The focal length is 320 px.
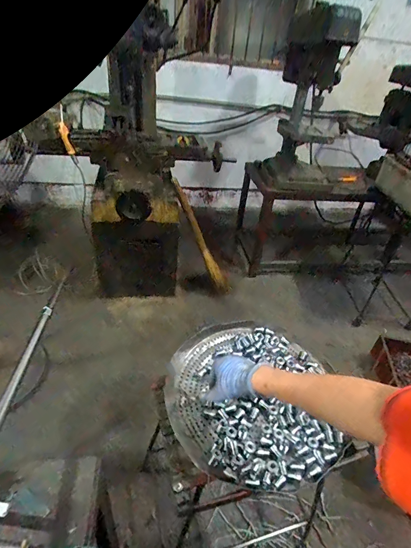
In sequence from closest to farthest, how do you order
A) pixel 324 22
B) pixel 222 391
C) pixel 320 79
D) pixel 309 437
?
1. pixel 222 391
2. pixel 309 437
3. pixel 324 22
4. pixel 320 79

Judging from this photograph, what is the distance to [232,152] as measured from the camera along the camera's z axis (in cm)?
255.2

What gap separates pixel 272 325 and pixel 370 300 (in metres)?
0.607

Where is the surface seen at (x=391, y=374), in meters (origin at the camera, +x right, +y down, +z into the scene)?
(0.873, 0.473, 1.521)

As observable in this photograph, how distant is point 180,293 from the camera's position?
201.5 centimetres

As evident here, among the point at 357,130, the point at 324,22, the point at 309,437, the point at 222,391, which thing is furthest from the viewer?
the point at 357,130

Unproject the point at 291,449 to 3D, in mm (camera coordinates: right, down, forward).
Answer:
(163, 333, 614)

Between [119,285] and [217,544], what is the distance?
1.390 meters

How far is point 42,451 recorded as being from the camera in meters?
1.300

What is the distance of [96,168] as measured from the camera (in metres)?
1.623

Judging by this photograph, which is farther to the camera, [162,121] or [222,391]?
[162,121]

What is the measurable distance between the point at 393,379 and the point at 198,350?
116.4 cm

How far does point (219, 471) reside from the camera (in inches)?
22.52

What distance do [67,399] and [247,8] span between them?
8.136ft

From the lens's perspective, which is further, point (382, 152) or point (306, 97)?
point (382, 152)

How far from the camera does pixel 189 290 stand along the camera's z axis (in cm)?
200.2

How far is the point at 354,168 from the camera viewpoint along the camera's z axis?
2362 millimetres

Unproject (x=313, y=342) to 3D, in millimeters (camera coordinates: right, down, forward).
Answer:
(684, 436, 2054)

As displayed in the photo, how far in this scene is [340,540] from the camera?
1.057 m

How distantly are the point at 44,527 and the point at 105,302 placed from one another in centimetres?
140.0

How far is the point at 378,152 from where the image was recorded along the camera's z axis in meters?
2.219

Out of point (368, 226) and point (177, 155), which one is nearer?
point (177, 155)

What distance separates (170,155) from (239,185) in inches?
52.58
